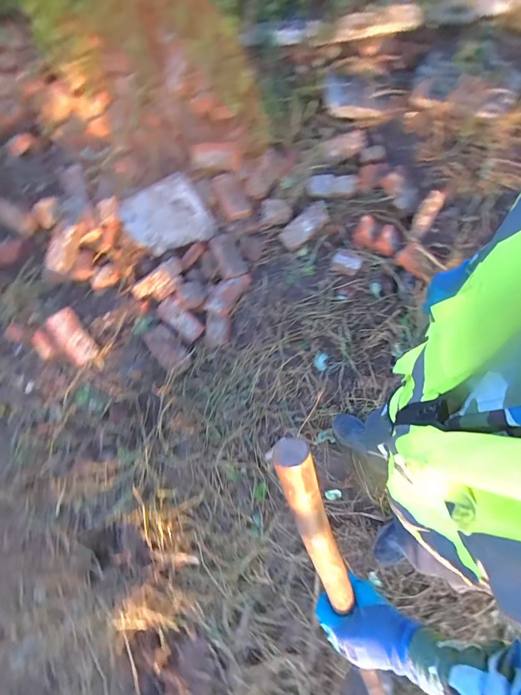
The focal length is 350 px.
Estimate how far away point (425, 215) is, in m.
1.595
